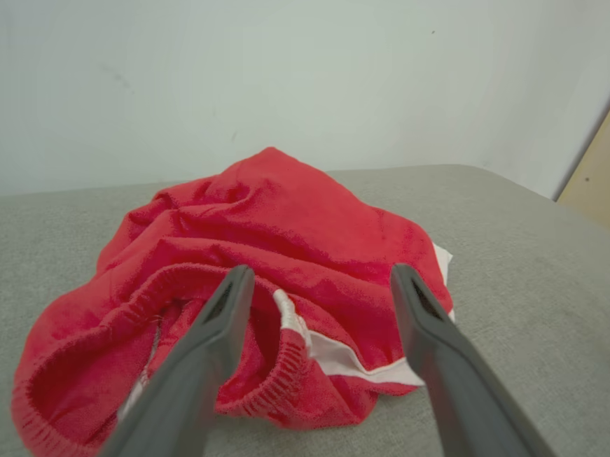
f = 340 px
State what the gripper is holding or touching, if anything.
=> The gripper is open and doesn't appear to be holding anything.
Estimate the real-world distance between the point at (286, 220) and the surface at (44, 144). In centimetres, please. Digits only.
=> 40.1
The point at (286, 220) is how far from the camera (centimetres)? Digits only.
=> 20.0
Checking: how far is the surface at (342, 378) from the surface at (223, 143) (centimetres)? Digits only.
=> 44.8
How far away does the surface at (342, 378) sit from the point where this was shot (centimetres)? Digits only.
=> 17.0
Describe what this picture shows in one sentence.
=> A crumpled red cloth item with white trim lies on a grey surface in front of a pale wall, with two dark gripper fingers reaching in from the bottom.
